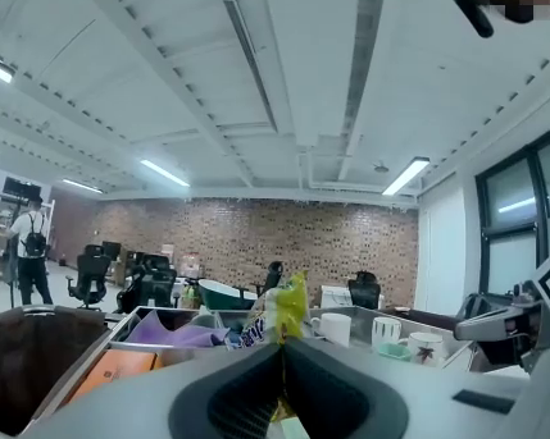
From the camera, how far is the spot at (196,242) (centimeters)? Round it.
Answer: 392 cm.
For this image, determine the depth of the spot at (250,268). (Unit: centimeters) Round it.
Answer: 365 cm.
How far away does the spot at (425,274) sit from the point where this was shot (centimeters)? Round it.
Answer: 286 cm.
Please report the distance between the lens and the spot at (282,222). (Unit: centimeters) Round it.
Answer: 376 cm.
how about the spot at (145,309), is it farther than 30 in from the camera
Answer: No.
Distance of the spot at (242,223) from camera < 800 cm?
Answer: Yes.
